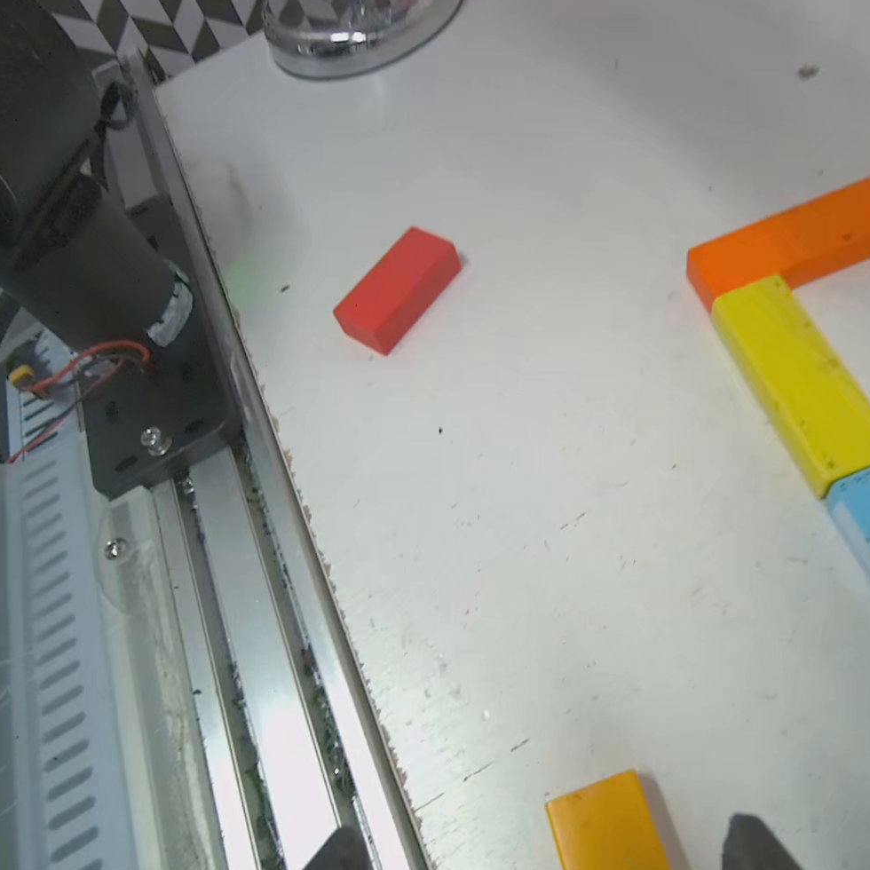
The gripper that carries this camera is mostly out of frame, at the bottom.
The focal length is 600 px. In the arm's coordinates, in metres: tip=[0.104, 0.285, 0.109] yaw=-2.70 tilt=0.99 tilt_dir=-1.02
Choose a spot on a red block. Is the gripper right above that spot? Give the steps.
Red block: at (381, 308)
Where the gripper would land: (571, 869)
Offset right in the image ≈ -0.076 m
Offset up in the image ≈ 0.215 m
Image right, in the arm's axes = (cos(yaw), sin(yaw)) = (cos(-2.70), sin(-2.70)) = (-0.904, -0.427)
Image up, in the arm's axes = (-sin(yaw), cos(yaw)) = (0.427, -0.904)
Move = offset right * image right + offset up * image up = -0.076 * (-0.904, -0.427) + 0.215 * (0.427, -0.904) = (0.161, -0.162) m
New position = tip + move = (0.104, 0.285) + (0.161, -0.162) = (0.265, 0.123) m
Length of the move = sqrt(0.161^2 + (-0.162)^2) = 0.228 m
Lined up (within 0.02 m)? 0.228 >= 0.02, so no
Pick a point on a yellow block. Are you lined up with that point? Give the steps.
Yellow block: at (831, 426)
Where the gripper would land: (571, 869)
Offset right in the image ≈ 0.100 m
Offset up in the image ≈ 0.129 m
Image right, in the arm's axes = (cos(yaw), sin(yaw)) = (cos(-2.70), sin(-2.70)) = (-0.904, -0.427)
Image up, in the arm's axes = (-sin(yaw), cos(yaw)) = (0.427, -0.904)
Move = offset right * image right + offset up * image up = 0.100 * (-0.904, -0.427) + 0.129 * (0.427, -0.904) = (-0.035, -0.159) m
New position = tip + move = (0.104, 0.285) + (-0.035, -0.159) = (0.069, 0.126) m
Length of the move = sqrt((-0.035)^2 + (-0.159)^2) = 0.163 m
Lined up (within 0.02 m)? 0.163 >= 0.02, so no
